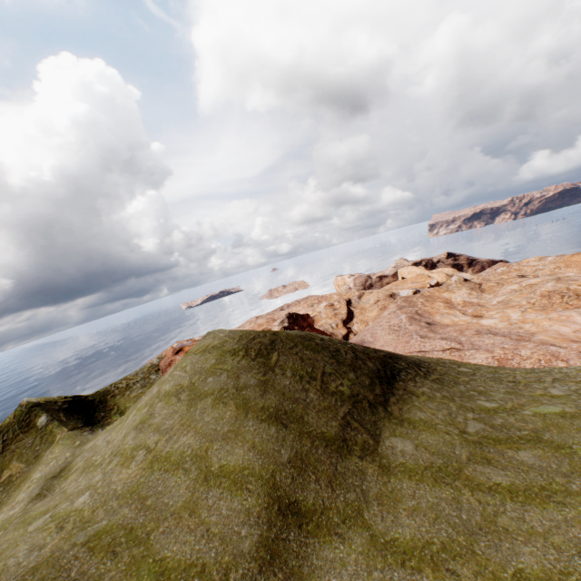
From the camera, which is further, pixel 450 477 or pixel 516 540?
pixel 450 477

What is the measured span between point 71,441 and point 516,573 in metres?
27.7

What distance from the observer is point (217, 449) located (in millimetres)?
11805

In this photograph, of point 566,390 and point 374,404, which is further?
point 566,390

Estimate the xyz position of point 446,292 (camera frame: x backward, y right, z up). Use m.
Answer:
(-51.34, 27.52, -0.40)

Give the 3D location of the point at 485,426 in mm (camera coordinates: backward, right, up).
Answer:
(-13492, 9044, -6303)

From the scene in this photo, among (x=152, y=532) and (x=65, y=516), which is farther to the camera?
(x=65, y=516)

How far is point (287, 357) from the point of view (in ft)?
55.3

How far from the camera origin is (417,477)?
34.8 feet

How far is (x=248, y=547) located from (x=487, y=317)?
39365 mm

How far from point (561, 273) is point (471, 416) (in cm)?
4407

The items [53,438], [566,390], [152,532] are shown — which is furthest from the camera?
[53,438]

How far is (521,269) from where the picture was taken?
55062 mm

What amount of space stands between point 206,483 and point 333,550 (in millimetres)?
4850

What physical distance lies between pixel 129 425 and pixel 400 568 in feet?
48.0

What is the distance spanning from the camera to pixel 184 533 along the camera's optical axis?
9.16m

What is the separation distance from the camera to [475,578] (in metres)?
7.38

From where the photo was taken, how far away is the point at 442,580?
293 inches

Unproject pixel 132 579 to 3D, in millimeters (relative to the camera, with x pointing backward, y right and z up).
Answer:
(-8062, -4397, -8025)

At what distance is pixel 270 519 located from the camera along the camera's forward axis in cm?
935

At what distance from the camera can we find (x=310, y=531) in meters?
9.17

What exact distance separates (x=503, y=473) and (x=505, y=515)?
1.97 metres

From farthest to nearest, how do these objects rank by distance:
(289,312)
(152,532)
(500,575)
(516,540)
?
(289,312) → (152,532) → (516,540) → (500,575)
